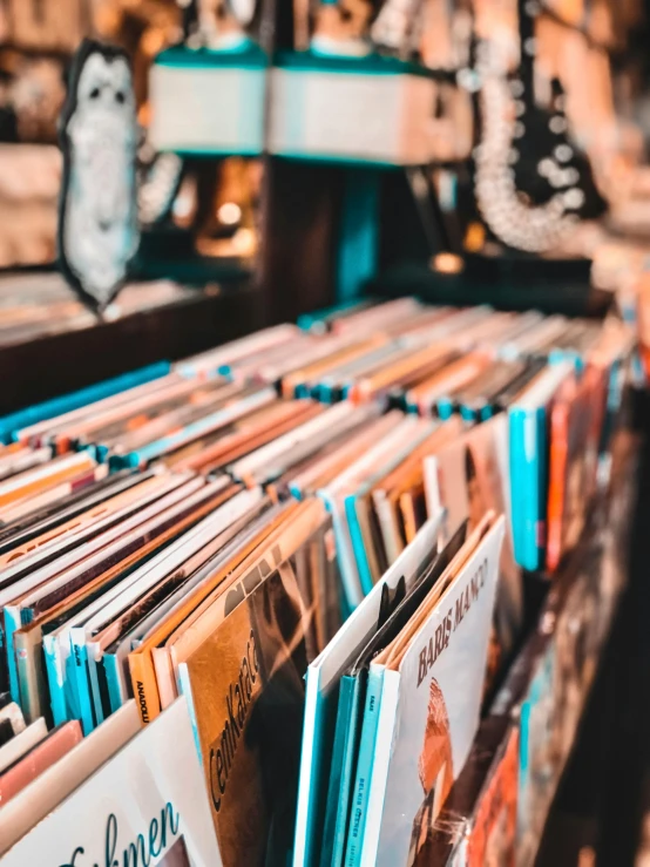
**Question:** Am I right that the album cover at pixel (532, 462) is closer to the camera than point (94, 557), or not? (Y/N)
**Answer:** N

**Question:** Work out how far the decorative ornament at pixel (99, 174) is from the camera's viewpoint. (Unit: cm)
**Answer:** around 169.0 centimetres

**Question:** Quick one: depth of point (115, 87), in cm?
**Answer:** around 168.6 centimetres

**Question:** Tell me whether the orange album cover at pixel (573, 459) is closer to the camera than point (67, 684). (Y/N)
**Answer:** N

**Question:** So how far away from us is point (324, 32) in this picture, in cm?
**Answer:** around 206.4 centimetres

